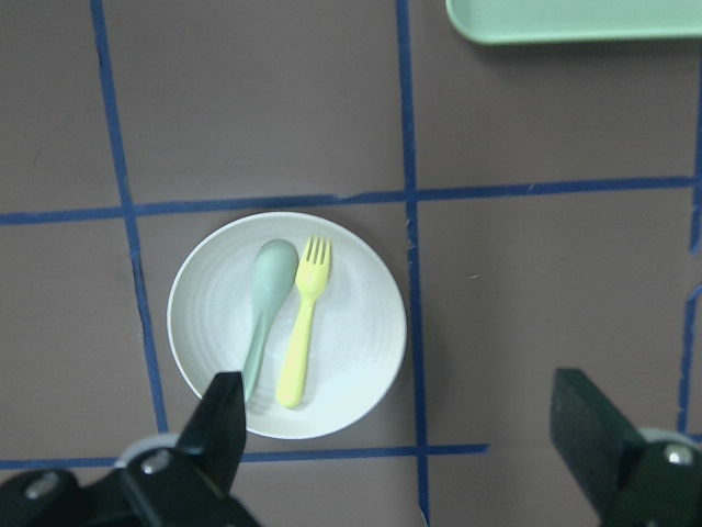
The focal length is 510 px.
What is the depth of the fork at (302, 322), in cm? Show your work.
Actual size ≈ 15.2 cm
Edge pixels: (286, 406), (319, 237)
Apparent size = √((319 − 286)² + (406 − 237)²) = 172 px
Distance = focal length × actual size ÷ apparent size = 510 × 15.2 ÷ 172 = 45.1 cm
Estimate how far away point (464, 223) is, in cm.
43.1
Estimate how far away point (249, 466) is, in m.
0.48
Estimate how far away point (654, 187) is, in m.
0.42
